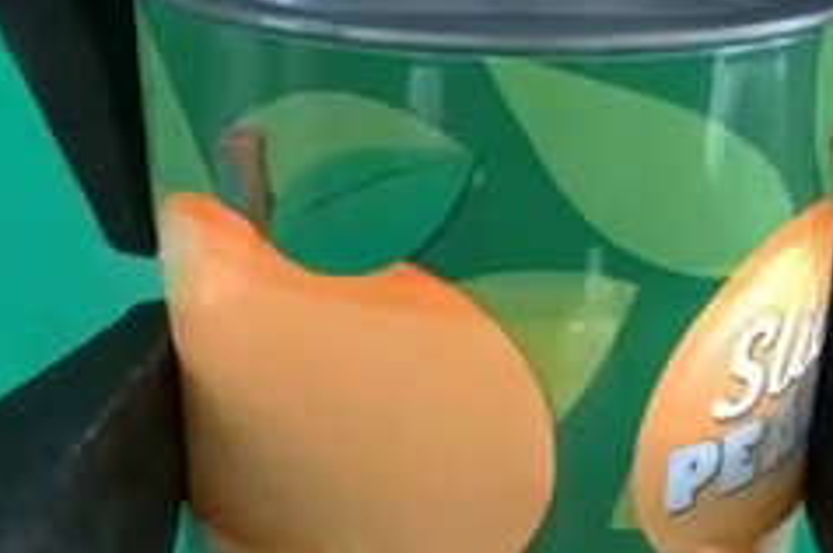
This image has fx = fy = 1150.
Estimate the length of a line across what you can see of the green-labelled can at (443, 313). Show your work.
True size: about 5.2 cm
Endpoints: (173, 313), (824, 313)
Apparent size = 824 - 173 = 651 px
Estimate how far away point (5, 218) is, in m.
0.326
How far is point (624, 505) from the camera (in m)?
0.086
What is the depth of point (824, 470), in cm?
9.9
